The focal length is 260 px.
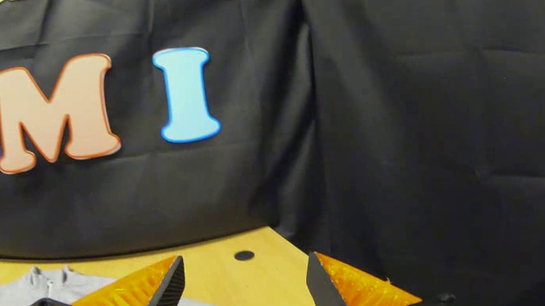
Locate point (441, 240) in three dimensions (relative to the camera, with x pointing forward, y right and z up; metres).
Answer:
(0.682, 0.591, -0.337)

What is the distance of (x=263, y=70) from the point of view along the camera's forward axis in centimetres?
93.7

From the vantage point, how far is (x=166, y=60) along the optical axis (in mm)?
676

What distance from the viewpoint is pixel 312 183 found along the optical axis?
40.54 inches

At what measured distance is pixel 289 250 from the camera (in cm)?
65.5

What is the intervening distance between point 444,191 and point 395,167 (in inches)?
8.41

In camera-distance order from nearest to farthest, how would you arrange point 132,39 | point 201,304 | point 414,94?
point 201,304 → point 132,39 → point 414,94

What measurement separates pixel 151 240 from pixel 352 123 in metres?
0.87

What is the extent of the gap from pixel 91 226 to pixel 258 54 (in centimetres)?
90.4

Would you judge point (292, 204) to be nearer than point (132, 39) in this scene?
No

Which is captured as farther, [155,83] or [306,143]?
[306,143]

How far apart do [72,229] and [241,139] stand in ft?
2.06

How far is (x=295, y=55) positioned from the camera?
1.07 meters

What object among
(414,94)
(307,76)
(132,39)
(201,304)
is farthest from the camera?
(307,76)

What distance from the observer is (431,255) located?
70.3cm

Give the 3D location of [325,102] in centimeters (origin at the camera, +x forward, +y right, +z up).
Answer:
(108.6, 23.7, 24.9)

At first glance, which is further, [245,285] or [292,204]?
[292,204]

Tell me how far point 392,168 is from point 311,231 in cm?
45.8

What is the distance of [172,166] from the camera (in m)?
0.69

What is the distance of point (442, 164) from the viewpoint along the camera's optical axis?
2.324ft

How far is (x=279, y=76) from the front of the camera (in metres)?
0.99

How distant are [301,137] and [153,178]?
605 millimetres

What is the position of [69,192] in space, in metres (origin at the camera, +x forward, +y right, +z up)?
(0.531, -0.558, -0.130)
